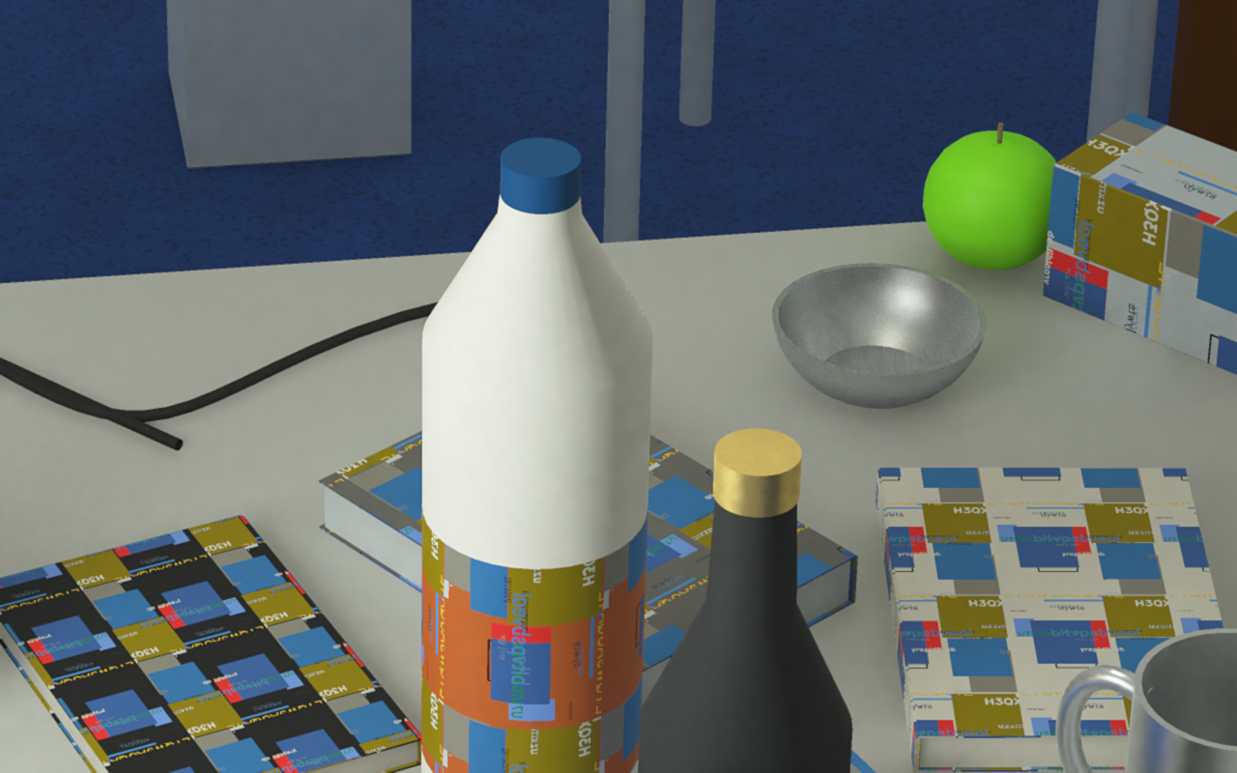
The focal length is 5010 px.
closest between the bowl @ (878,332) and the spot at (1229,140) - the bowl @ (878,332)
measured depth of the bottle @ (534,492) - 6.2 feet
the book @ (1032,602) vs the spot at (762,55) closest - the book @ (1032,602)
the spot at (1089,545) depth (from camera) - 7.2 feet
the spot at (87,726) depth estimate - 6.8 feet
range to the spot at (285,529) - 7.3 feet
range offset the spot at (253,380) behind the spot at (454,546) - 1.3 feet
